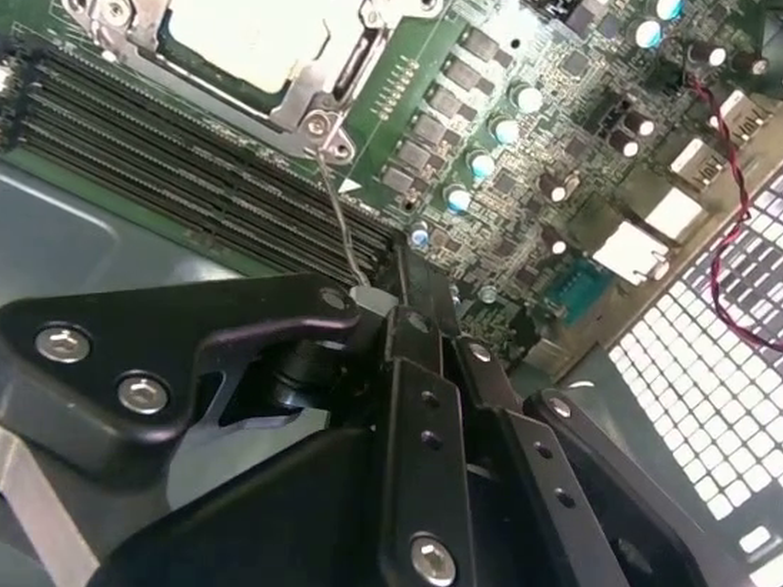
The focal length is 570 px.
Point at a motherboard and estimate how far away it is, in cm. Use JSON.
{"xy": [507, 119], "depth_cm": 19.6}
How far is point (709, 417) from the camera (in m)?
0.164
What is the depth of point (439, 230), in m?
0.221
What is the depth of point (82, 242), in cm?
19.5
